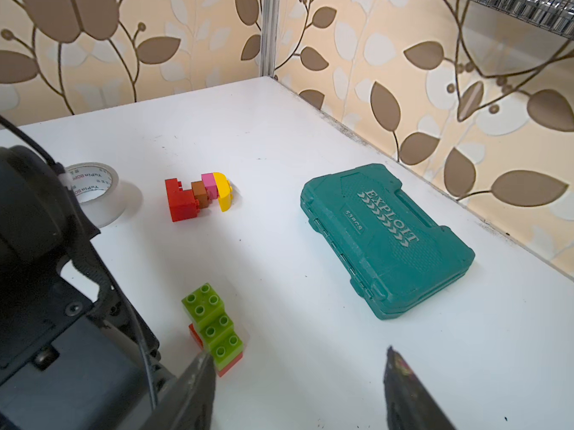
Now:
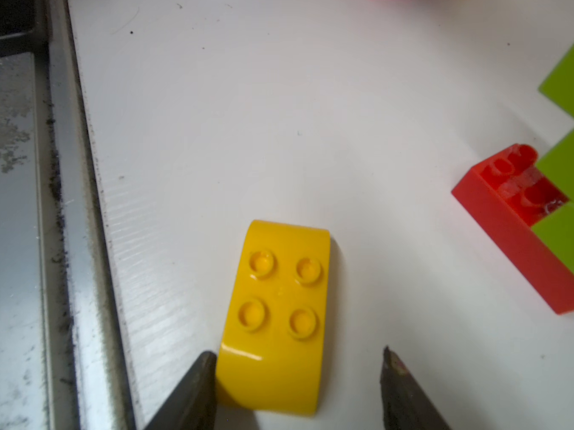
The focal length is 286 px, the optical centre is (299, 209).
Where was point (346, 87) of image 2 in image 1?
[153, 288]
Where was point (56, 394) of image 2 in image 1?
out of view
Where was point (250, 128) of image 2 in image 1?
hidden
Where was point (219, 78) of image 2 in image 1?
hidden
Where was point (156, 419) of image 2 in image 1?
on the gripper
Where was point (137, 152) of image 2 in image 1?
hidden
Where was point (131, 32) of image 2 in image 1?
hidden
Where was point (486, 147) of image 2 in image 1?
hidden
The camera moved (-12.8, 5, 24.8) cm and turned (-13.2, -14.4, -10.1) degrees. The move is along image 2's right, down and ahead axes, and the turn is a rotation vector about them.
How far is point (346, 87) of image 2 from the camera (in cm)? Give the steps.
In image 1: (153, 288)
Lens distortion: small, but non-square pixels can throw off triangulation
Depth by eye ≈ 17.8 cm
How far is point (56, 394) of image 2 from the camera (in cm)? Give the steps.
In image 1: out of view, so can't triangulate
Depth by eye ≈ 9.4 cm
